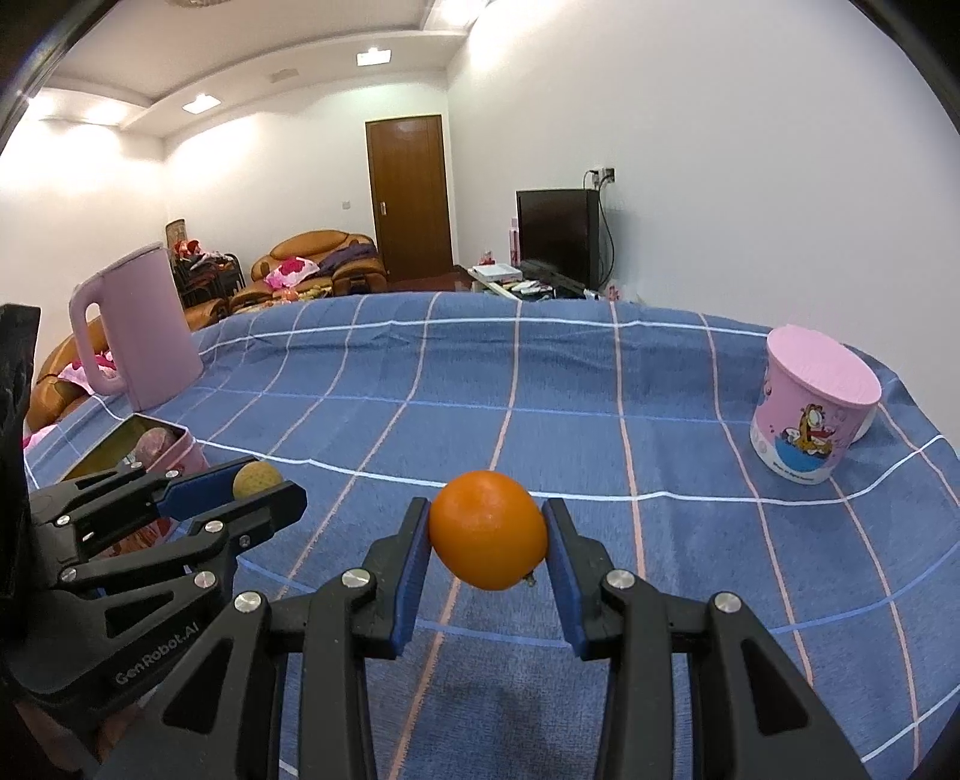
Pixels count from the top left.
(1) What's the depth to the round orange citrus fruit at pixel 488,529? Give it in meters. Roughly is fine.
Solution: Somewhere near 0.10 m.
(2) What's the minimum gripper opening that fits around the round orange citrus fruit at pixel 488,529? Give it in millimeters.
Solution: About 33 mm.
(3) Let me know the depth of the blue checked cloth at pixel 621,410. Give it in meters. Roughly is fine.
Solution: 0.28 m or so.
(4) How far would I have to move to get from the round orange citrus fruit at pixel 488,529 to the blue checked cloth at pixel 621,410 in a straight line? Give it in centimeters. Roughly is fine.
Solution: Roughly 22 cm.
